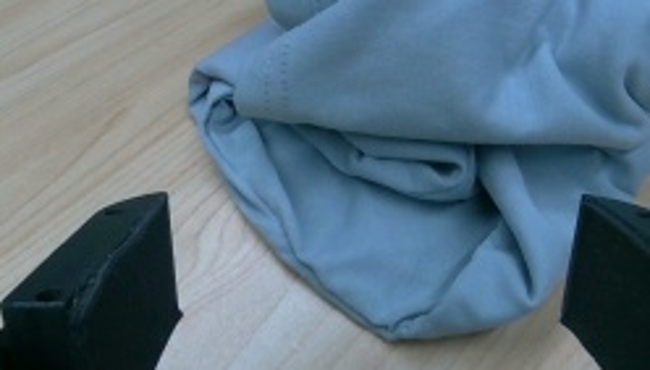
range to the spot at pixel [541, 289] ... 15.3 cm
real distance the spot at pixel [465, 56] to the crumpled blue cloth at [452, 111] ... 1.5 cm
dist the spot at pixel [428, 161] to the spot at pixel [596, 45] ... 5.7 cm
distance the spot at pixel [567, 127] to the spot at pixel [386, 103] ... 5.1 cm
